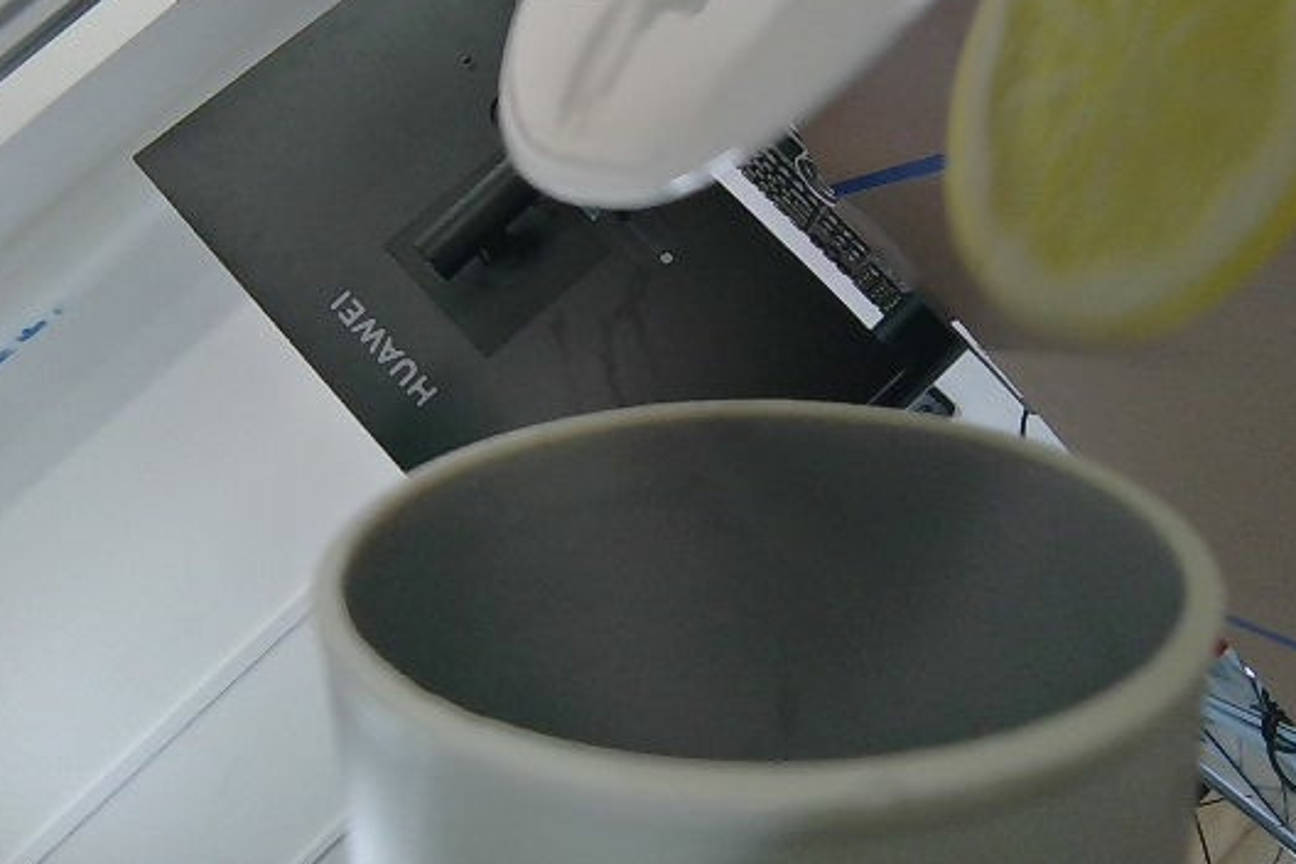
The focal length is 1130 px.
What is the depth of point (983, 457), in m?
0.13
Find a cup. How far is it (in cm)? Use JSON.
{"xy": [713, 656], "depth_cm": 14.5}
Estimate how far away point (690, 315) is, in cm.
82.7
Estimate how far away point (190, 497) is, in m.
2.49
